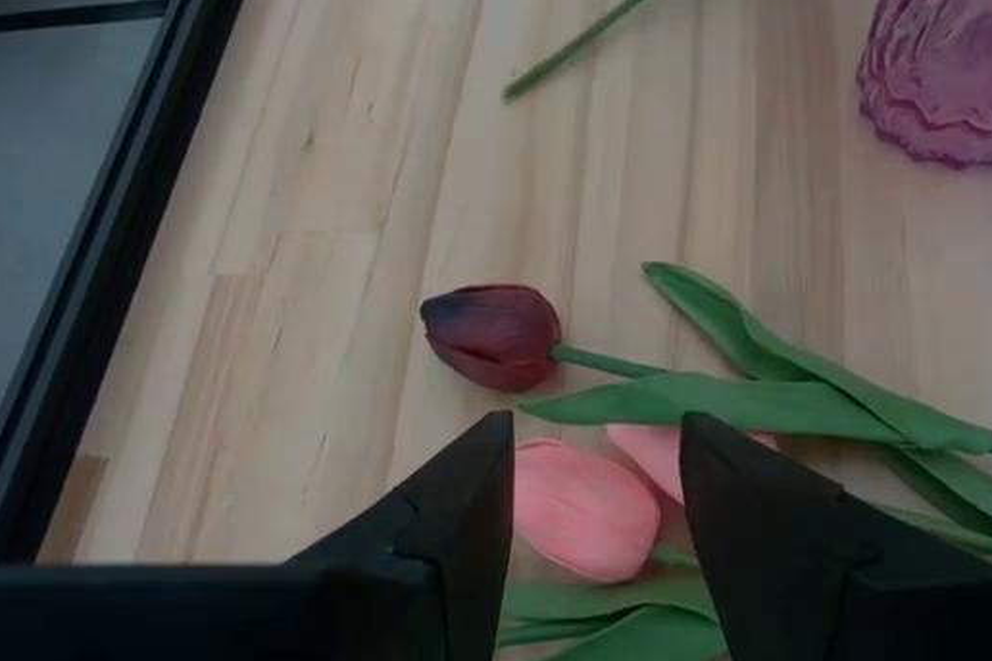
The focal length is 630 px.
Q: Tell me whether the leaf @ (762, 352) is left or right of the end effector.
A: right
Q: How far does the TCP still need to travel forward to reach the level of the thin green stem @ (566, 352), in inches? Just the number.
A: 3.5
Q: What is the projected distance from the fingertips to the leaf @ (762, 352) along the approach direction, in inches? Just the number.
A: 3.1
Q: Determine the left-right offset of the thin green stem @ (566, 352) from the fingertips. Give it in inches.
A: 0.2 to the left
